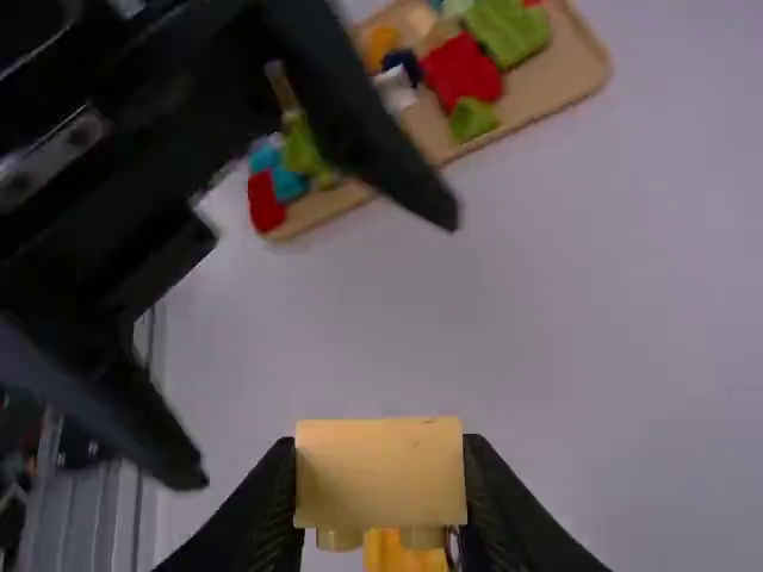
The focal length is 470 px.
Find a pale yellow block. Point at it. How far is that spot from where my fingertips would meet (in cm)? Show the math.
Where the fingertips would meet: pixel (386, 462), depth ≈ 9.5 cm
Pale yellow block: pixel (383, 473), depth ≈ 8.5 cm
Ahead = object depth − fingertip depth = 8.5 − 9.5 = -1.0 cm
Right of the fingertips ≈ -0.1 cm
Down from the fingertips ≈ -0.2 cm
Distance = √(ahead² + right² + down²) = √((-1.0)² + (-0.1)² + (-0.2)²) = 1.0 cm
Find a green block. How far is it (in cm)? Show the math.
Pixel: (472, 118)
Opposite edges: (450, 126), (491, 106)
Size in the image = √((491 − 450)² + (126 − 106)²) = 46 px
Actual size ≈ 4.2 cm
Depth = focal length × actual size / size in the image = 470 × 4.2 / 46 = 42.9 cm
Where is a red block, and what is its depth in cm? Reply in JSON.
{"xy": [266, 211], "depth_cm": 49.4}
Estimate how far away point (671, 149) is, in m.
0.36
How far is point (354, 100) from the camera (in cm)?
12.6
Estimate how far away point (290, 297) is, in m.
0.46
